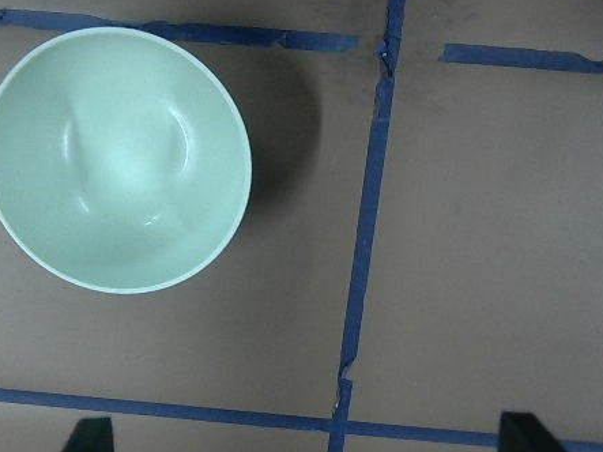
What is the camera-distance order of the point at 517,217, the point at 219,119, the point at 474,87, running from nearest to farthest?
1. the point at 219,119
2. the point at 474,87
3. the point at 517,217

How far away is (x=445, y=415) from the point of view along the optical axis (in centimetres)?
40.7

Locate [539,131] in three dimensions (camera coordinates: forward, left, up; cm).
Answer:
(35.4, -13.0, 5.2)

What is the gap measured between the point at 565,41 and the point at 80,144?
0.877 ft

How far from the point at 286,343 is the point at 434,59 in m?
0.187

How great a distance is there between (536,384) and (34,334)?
0.311 metres

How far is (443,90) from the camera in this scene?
347mm

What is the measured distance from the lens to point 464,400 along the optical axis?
0.404 meters

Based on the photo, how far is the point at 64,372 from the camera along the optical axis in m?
0.395

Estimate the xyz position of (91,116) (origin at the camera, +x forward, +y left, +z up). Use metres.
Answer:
(0.341, 0.116, 0.061)

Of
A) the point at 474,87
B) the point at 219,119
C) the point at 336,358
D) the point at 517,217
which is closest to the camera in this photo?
the point at 219,119

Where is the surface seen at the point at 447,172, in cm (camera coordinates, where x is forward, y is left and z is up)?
(36.0, -8.1, 3.0)

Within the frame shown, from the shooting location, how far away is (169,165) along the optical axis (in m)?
0.351

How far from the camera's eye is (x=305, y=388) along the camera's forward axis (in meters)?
0.401

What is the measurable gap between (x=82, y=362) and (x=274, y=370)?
0.121 metres

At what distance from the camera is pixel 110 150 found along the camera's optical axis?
1.144 feet

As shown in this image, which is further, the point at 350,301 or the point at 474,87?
the point at 350,301

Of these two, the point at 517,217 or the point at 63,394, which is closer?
the point at 517,217

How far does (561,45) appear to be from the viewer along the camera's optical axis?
341 millimetres

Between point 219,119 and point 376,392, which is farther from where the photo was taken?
point 376,392

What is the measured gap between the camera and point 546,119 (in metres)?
0.352

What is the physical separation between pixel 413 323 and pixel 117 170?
19.6 centimetres

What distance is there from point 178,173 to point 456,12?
0.564ft
